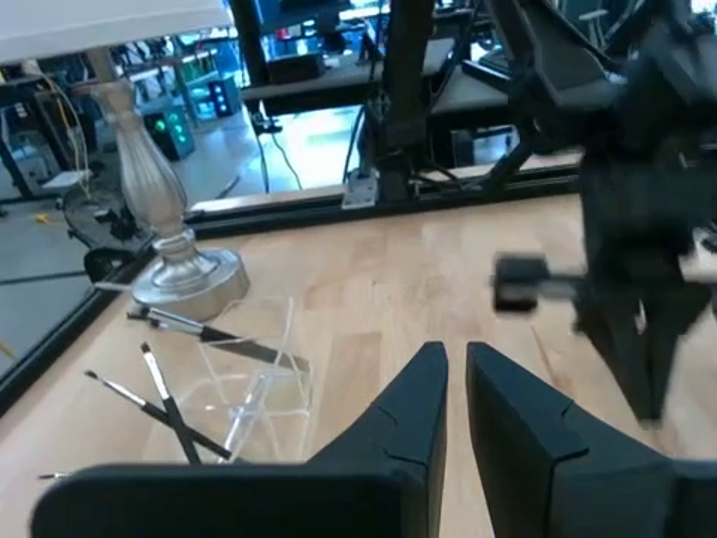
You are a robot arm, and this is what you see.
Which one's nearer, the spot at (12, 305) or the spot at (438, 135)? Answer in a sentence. In this photo, of the spot at (12, 305) and the spot at (438, 135), the one closer to the camera is the spot at (438, 135).
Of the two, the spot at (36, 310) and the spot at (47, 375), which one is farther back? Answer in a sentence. Between the spot at (47, 375) and the spot at (36, 310), the one that lies farther from the camera is the spot at (36, 310).
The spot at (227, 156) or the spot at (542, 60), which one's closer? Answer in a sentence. Weighing the spot at (542, 60) against the spot at (227, 156) for camera distance, the nearer is the spot at (542, 60).
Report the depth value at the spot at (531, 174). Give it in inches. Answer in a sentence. The estimated depth of the spot at (531, 174) from the camera is 28.7 inches.
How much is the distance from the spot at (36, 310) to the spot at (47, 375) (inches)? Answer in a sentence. The spot at (47, 375) lies at a distance from the spot at (36, 310) of about 99.4 inches.
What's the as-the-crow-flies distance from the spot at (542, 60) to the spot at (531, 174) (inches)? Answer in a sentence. The straight-line distance between the spot at (542, 60) and the spot at (531, 174) is 15.7 inches.
